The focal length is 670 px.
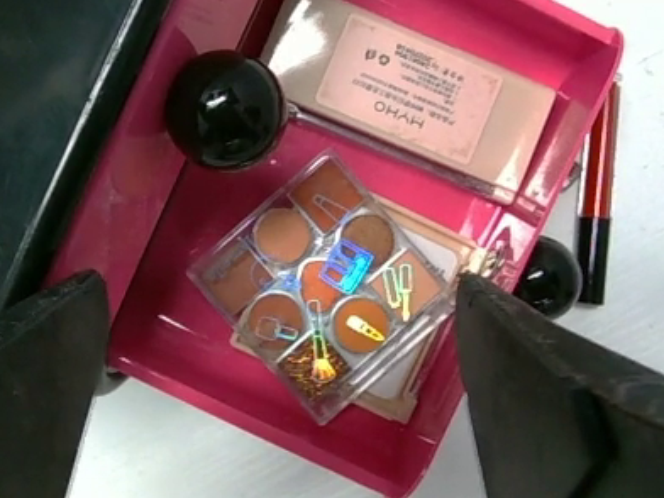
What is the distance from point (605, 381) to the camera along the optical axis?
87 millimetres

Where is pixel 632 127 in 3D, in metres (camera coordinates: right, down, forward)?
(0.138, -0.056, 0.307)

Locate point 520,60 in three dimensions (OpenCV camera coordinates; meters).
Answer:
(0.069, -0.069, 0.243)

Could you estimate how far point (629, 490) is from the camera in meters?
0.071

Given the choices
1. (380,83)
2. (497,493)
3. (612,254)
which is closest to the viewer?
(497,493)

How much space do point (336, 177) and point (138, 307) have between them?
8.3 centimetres

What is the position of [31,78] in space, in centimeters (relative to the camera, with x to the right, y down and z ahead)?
(-6.3, -3.6, 13.4)

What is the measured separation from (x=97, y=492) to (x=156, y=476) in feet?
0.100

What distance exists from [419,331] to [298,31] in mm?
115

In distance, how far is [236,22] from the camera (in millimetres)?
179

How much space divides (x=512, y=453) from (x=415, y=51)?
6.52 inches

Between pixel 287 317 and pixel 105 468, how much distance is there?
0.494 feet

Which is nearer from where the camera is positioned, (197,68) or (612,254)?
(197,68)

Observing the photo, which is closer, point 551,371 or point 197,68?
point 551,371

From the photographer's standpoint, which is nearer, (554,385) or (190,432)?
(554,385)

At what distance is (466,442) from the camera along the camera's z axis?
1.017 ft

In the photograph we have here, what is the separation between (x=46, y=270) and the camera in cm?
13.9

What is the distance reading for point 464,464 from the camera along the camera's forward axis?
31.0 centimetres

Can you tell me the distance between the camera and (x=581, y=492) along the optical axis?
83mm

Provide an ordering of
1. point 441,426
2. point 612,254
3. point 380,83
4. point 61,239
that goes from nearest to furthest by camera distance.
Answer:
point 61,239, point 441,426, point 380,83, point 612,254

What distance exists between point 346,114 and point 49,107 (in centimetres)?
12.3

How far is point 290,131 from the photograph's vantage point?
0.796ft

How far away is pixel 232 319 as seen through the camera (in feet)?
0.764
